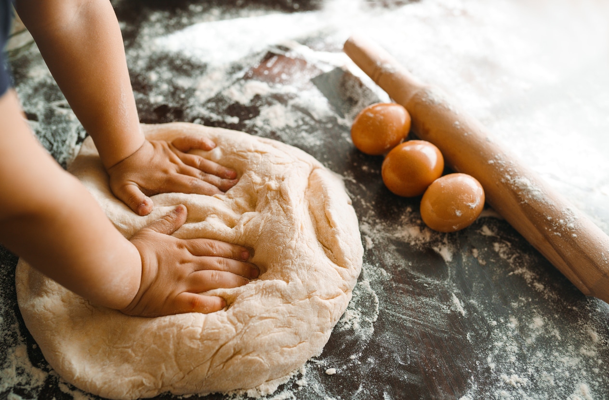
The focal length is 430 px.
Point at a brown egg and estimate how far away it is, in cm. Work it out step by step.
Location: (452, 202)
Endpoints: (422, 220), (481, 185)
Apparent span = sqrt((481 - 422)**2 + (220 - 185)**2) = 69 px
Real span ~ 5.3 cm
Depth = focal length * real span / apparent span = 430 * 5.3 / 69 = 33.0 cm
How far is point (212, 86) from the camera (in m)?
0.455
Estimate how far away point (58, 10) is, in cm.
28.9
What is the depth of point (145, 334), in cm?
26.9
